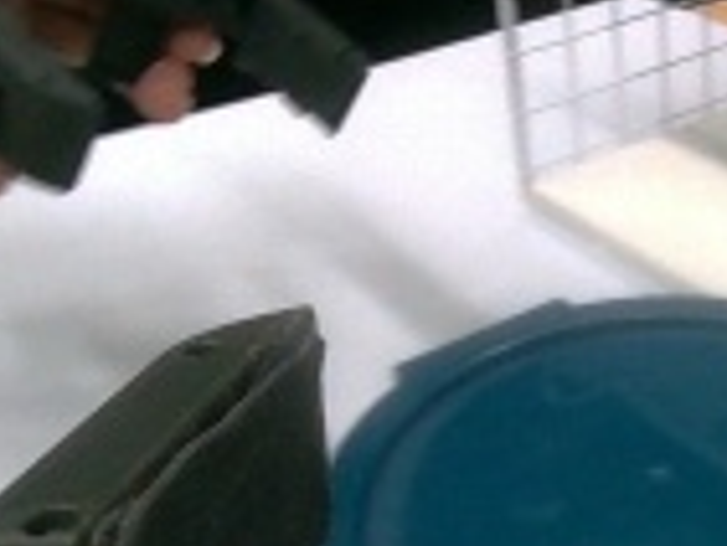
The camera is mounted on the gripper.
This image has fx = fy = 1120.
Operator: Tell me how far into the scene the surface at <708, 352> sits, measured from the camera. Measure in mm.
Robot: 261
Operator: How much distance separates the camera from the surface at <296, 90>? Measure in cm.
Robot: 33.9
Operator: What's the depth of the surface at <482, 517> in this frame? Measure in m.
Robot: 0.227
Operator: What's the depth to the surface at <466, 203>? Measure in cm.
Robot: 50.3
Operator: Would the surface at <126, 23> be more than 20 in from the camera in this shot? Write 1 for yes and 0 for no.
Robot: 0
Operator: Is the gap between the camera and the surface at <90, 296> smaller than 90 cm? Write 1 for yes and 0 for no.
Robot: 1
